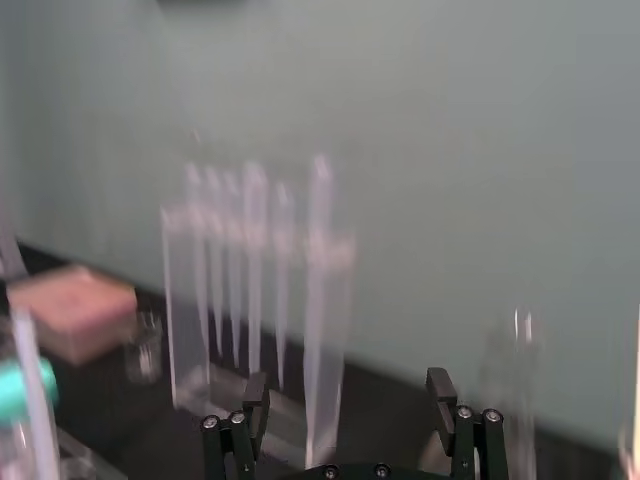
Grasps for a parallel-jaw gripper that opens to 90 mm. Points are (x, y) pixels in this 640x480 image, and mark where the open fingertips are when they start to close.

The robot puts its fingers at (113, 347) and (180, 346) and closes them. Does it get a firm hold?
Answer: Yes

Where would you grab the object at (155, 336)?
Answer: [[113, 358], [174, 345]]

